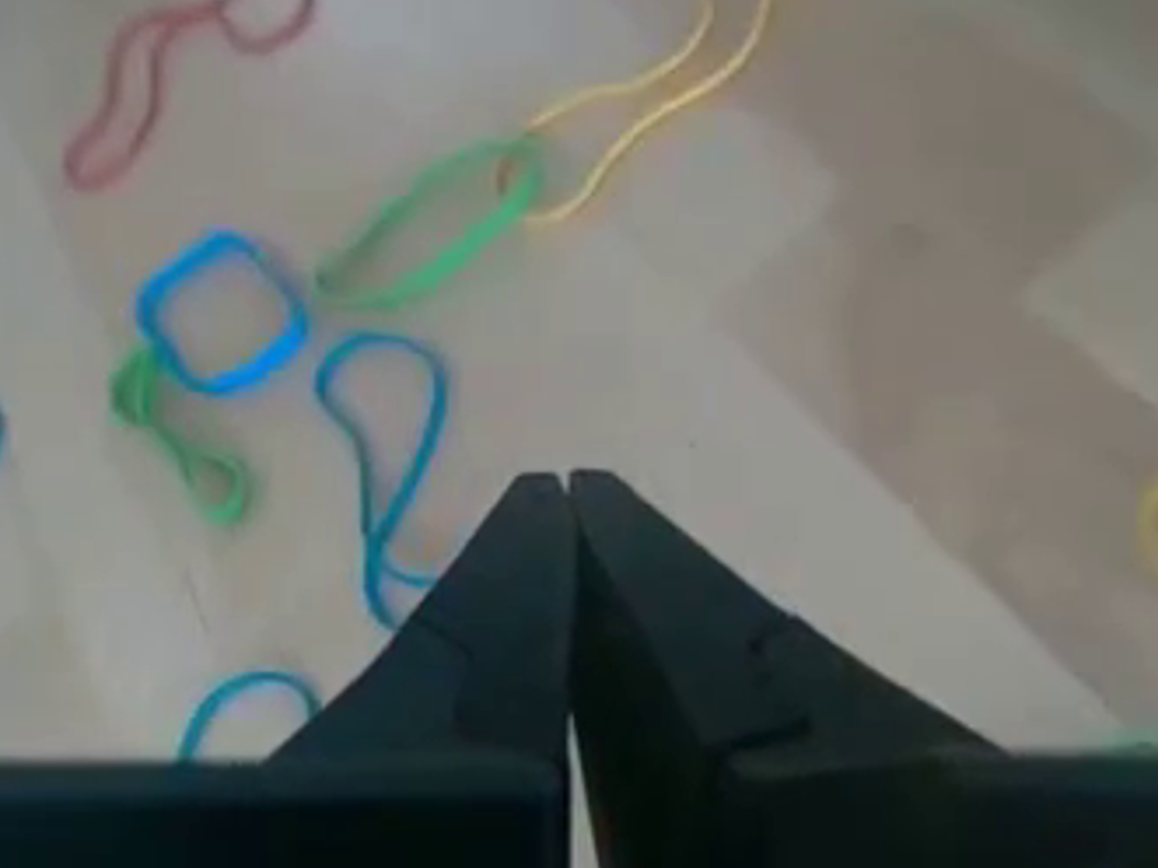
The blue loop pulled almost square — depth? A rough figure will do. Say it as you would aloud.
Thirty-seven centimetres.

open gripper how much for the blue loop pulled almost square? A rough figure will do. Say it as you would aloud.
Five centimetres.

